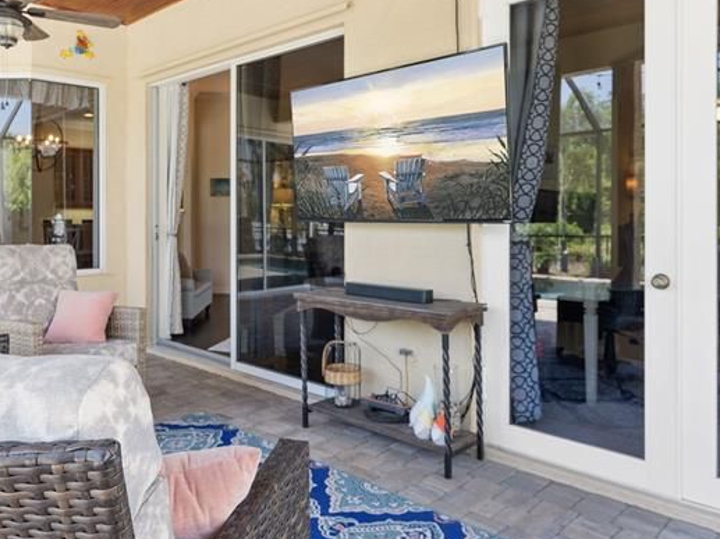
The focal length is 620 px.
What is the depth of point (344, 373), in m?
3.67
